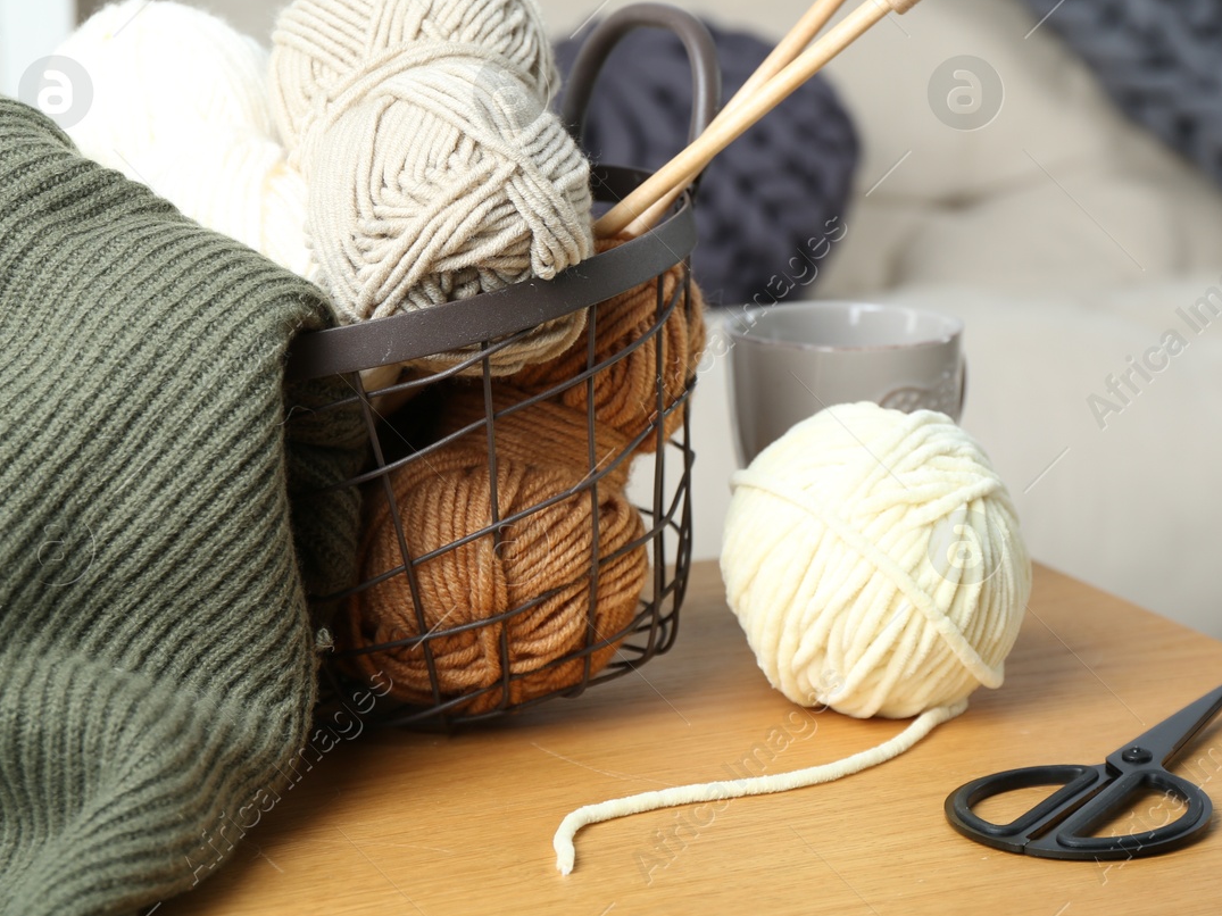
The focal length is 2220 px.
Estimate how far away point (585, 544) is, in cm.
78.4
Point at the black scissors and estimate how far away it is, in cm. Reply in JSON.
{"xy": [1098, 797], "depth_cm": 75.4}
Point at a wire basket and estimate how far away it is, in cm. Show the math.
Location: (592, 463)
Edges: (445, 724), (653, 5)
Size in the image = √((653 − 445)² + (724 − 5)²) = 748 px
Physical size ≈ 26.3 cm
Distance from the camera = focal length × physical size ÷ size in the image = 2220 × 26.3 ÷ 748 = 78.1 cm
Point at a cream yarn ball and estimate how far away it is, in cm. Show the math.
Location: (862, 584)
Edges: (571, 872), (971, 435)
Size in the image = √((971 − 571)² + (872 − 435)²) = 592 px
Physical size ≈ 21.3 cm
Distance from the camera = focal length × physical size ÷ size in the image = 2220 × 21.3 ÷ 592 = 79.9 cm
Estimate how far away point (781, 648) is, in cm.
81.2
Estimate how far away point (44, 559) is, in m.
0.696
